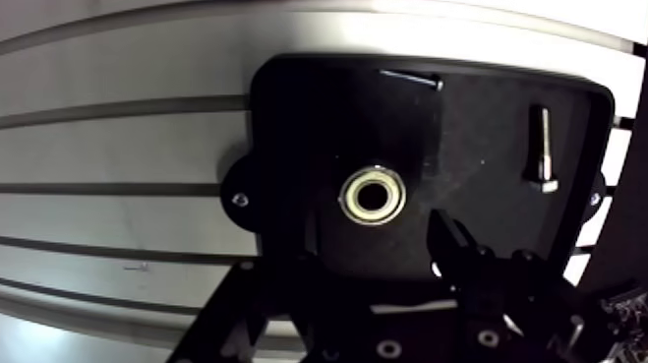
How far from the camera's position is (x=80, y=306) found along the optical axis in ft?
0.840

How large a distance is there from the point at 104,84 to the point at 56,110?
1.81 inches

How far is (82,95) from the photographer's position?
17.9 cm

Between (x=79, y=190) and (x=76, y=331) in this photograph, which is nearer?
(x=79, y=190)

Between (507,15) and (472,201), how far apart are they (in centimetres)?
10.7

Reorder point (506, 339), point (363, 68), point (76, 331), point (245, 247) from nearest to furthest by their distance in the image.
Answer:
point (506, 339)
point (363, 68)
point (245, 247)
point (76, 331)

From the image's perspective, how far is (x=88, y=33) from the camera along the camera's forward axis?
165mm

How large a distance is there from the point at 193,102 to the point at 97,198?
94 mm

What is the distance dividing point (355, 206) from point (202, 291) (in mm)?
127

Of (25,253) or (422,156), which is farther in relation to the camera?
(25,253)

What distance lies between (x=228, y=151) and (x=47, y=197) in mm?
143

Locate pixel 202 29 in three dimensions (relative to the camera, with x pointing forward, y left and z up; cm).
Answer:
(16.7, 5.9, 7.5)

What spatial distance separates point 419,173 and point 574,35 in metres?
0.126

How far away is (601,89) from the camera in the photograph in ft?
0.534

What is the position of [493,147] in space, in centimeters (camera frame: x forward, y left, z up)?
(19.3, -9.3, 1.9)

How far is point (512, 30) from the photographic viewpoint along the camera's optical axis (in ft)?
0.550

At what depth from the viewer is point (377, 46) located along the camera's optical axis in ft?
0.569

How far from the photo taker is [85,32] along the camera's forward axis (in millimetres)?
166

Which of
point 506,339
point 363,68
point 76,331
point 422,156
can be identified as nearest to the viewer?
point 506,339

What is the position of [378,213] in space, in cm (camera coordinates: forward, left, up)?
(19.5, -2.8, -1.7)

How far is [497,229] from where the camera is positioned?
8.54 inches

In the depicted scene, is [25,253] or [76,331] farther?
[76,331]

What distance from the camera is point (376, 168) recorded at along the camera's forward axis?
18.7 cm
